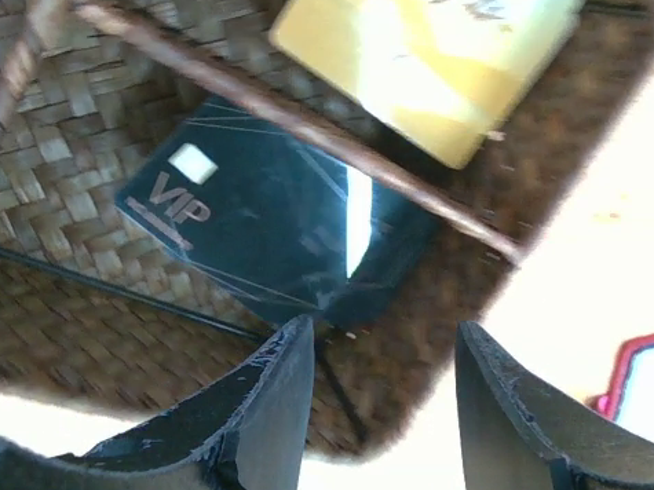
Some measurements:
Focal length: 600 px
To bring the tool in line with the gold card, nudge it right.
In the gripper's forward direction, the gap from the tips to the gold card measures 10 cm.
